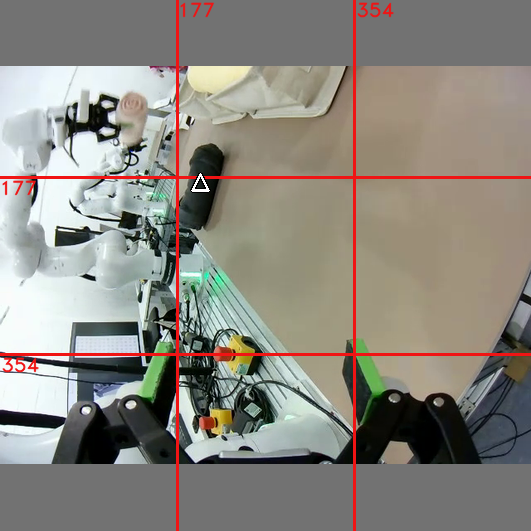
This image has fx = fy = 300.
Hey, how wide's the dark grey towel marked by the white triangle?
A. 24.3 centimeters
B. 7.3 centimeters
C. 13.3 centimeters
B
